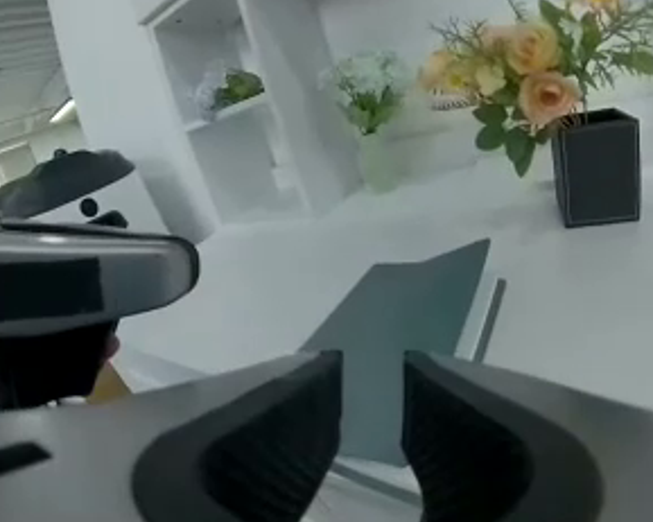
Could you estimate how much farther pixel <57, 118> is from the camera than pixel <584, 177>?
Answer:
152.3 in
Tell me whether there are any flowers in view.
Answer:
Yes, there are flowers in view.
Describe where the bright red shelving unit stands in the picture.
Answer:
The shelving unit is white, not red; it's at the upper left.
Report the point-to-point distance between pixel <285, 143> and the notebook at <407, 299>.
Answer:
15.8 in
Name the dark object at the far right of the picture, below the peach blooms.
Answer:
A black square vase
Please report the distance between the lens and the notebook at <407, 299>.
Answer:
12.4 in
